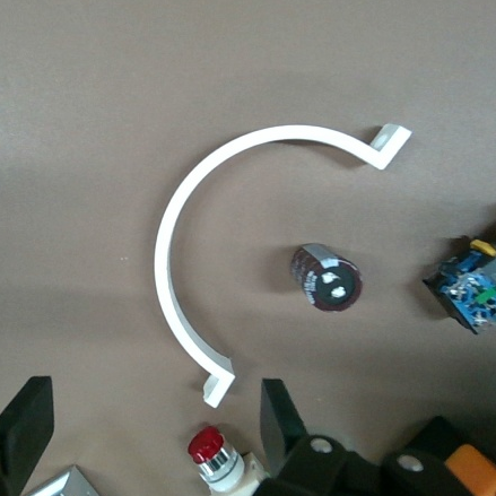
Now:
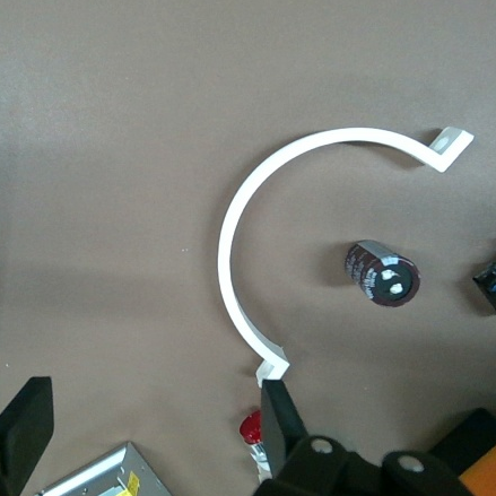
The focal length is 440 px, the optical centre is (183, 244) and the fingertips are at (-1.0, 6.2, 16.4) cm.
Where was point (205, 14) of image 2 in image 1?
[135, 12]
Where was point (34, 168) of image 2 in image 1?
out of view
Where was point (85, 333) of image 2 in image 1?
[23, 350]
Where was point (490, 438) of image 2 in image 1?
[447, 447]
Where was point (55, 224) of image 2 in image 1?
out of view
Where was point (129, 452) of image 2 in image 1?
[73, 477]
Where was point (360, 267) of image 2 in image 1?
[301, 270]
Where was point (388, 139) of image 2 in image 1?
[327, 137]
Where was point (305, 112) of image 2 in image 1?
[242, 111]
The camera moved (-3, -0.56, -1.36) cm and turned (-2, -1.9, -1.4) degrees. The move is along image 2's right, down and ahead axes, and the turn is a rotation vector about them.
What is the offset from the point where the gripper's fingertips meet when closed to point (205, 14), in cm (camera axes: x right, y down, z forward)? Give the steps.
Same point in image 1: (135, 12)
Lens distortion: small
Without the rotation = (135, 12) rotated by (2, 1.9, 1.4) degrees = (155, -8)
Disparity in x = 155 - 205 = -50 px
Pixels from centre = 155 - 183 = -28 px
Depth = (focal length * move right - pixels from centre * move ahead) / disparity = (440 * (-3) - (-28) * (-1.36)) / (-50) = (-1320 - 38.08) / (-50) = -1358.08 / (-50) = 27.2 cm
Right of the camera ~ 1.4 cm
Down from the camera ~ -14.4 cm
From the fingertips = (right, down, depth) - fingertips = (1.4, -14.4, 27.2) - (-1.0, 6.2, 16.4) = (2.4, -20.6, 10.8) cm
Would closing now pinch that exact spot? no
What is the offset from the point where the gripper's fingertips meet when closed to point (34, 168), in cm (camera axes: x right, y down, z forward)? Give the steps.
Same point in image 1: out of view, so can't triangulate
Depth by eye ~ 29.2 cm
Right of the camera = (x - centre x) * depth / focal length = (34 - 183) * 29.2 / 440 = -9.9 cm
Down from the camera = (y - centre y) * depth / focal length = (168 - 244) * 29.2 / 440 = -5.0 cm
From the fingertips = (right, down, depth) - fingertips = (-9.9, -5.0, 29.2) - (-1.0, 6.2, 16.4) = (-8.9, -11.2, 12.8) cm
Would closing now pinch that exact spot? no
